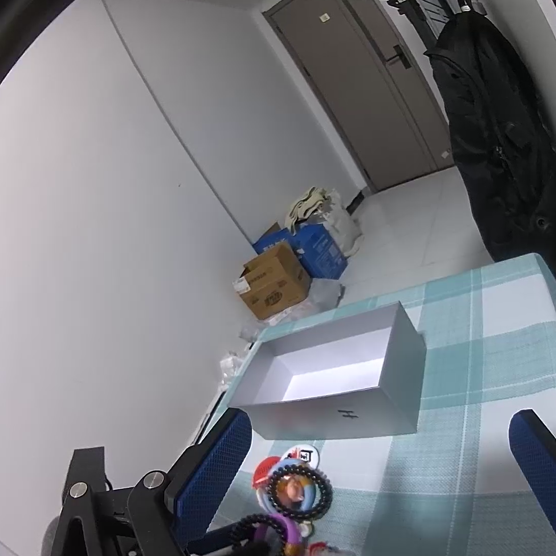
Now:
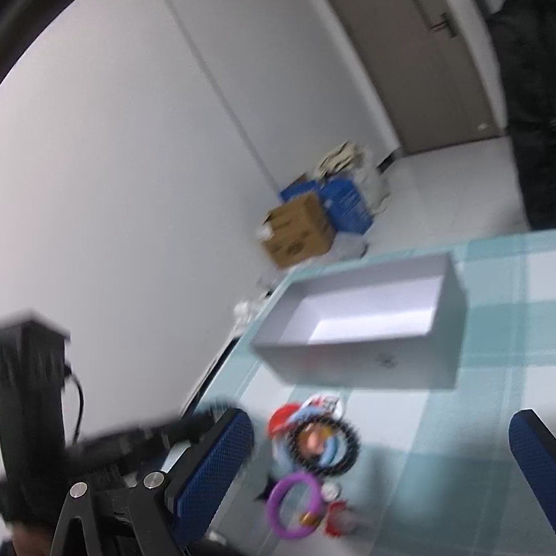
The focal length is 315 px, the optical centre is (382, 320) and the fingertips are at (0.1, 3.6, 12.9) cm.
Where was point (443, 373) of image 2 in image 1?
[403, 418]
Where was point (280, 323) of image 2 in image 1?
[254, 384]
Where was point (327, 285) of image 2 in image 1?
[295, 343]
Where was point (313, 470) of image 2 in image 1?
[294, 516]
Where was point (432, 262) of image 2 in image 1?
[385, 313]
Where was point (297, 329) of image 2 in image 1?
[272, 387]
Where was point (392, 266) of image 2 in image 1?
[351, 319]
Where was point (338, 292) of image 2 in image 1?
[306, 348]
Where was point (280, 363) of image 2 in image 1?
[259, 419]
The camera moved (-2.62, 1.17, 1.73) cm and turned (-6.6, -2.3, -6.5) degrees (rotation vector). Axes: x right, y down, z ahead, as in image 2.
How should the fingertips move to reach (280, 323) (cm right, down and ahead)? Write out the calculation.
In image 1: (254, 384)
Lens distortion: too large to triangulate
Estimated depth ≈ 31.6 cm
Right of the camera ≈ -10.6 cm
Down from the camera ≈ 0.3 cm
From the fingertips = (right, down, depth) - fingertips = (-10.6, 0.3, 31.6) - (0.1, 3.6, 12.9) = (-10.7, -3.3, 18.7) cm
Is that point where the fingertips would close? no
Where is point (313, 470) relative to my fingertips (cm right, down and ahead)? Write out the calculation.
In image 1: (294, 516)
Lens distortion: too large to triangulate
Estimated depth ≈ 20.8 cm
Right of the camera ≈ -5.0 cm
Down from the camera ≈ 11.0 cm
From the fingertips = (right, down, depth) - fingertips = (-5.0, 11.0, 20.8) - (0.1, 3.6, 12.9) = (-5.1, 7.4, 7.9) cm
Is that point where the fingertips would close? no
